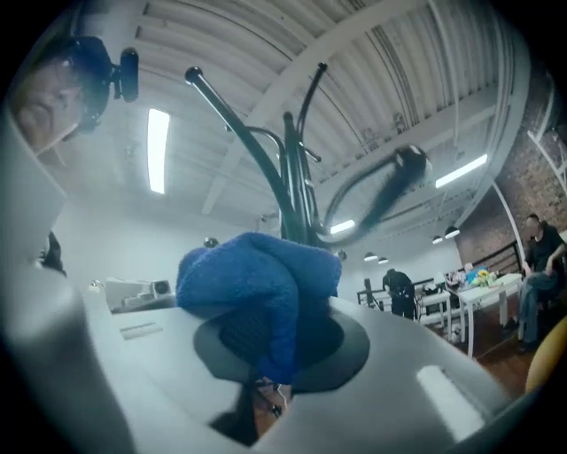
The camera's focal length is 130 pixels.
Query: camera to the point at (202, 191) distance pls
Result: 235.2 cm.
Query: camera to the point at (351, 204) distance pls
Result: 304.6 cm.
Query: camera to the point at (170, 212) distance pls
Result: 206.9 cm.
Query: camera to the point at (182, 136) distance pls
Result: 130.2 cm.
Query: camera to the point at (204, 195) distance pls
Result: 246.1 cm.
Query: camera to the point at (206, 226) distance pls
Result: 251.6 cm.
